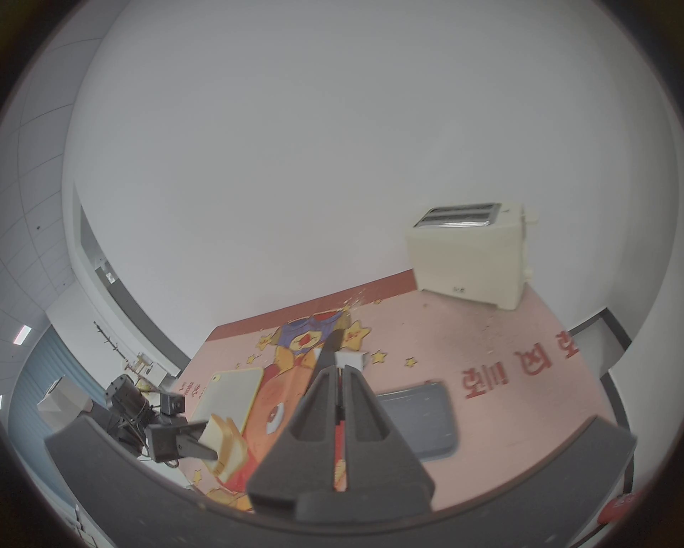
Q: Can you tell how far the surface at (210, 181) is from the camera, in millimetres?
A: 450 mm
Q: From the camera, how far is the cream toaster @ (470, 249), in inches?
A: 10.6 in
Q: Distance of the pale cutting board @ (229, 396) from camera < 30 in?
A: yes
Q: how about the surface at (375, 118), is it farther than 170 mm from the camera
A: yes
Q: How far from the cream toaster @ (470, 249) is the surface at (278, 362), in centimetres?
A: 49.6 cm
